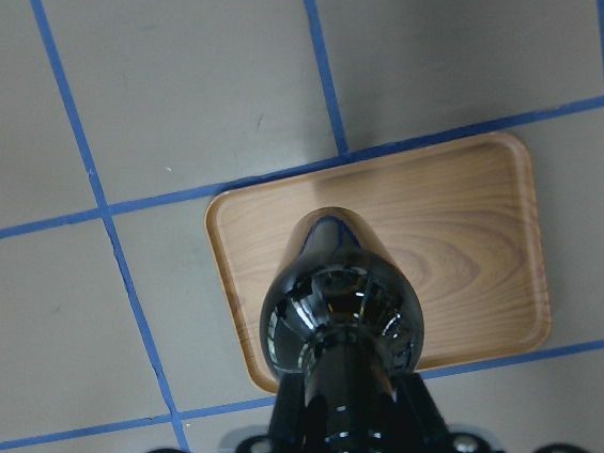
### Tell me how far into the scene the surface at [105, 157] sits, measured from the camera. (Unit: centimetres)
The camera sees the surface at [105, 157] at a depth of 48.5cm.

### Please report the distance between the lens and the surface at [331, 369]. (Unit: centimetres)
In this image, the depth of the surface at [331, 369] is roughly 16.2cm.

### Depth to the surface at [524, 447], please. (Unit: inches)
In this image, the depth of the surface at [524, 447] is roughly 21.0in.

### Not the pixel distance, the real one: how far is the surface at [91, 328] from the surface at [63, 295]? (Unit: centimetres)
The distance of the surface at [91, 328] from the surface at [63, 295] is about 4.5cm.

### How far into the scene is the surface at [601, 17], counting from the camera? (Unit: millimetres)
Along the camera's viewing axis, the surface at [601, 17] is 420mm out.

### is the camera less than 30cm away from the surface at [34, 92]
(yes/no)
No

